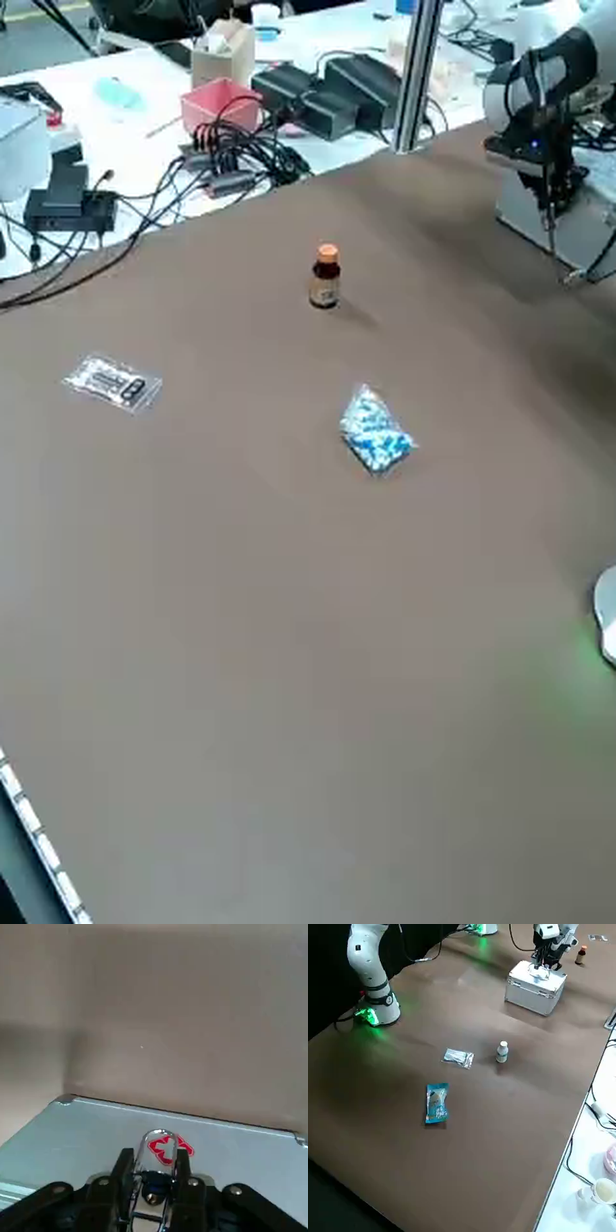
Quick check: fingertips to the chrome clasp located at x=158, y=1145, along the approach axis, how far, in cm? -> 2.3 centimetres.
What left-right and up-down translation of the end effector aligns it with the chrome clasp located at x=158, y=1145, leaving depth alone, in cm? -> Right: 0.0 centimetres / up: 0.2 centimetres.
